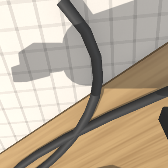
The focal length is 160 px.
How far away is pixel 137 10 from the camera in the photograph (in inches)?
3.49

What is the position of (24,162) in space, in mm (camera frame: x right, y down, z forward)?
(-49, 65, 137)

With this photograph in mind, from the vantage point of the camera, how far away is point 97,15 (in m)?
0.091

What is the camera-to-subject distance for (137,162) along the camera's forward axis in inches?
5.69

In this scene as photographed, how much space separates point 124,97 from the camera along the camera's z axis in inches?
4.42

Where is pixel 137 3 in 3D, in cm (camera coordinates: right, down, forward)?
(2.9, -4.3, 8.7)

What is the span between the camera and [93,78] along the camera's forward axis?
0.329 ft

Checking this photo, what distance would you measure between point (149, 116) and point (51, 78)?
75 millimetres

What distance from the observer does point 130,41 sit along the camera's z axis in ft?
0.317

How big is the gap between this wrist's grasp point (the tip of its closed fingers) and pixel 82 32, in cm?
4.4

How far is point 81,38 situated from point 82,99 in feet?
0.137

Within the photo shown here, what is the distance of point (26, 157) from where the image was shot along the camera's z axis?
0.138 m

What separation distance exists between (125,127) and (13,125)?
3.42 inches

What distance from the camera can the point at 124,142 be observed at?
0.133 metres

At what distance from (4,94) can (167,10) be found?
115mm

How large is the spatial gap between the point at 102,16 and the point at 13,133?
0.362 ft

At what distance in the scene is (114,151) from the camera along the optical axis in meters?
0.138

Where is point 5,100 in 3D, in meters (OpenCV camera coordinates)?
(-0.056, 0.012, 0.119)

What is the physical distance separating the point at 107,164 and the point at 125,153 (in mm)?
20

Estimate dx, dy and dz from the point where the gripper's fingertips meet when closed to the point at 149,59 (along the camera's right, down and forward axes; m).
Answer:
(0.048, -0.031, 0.013)
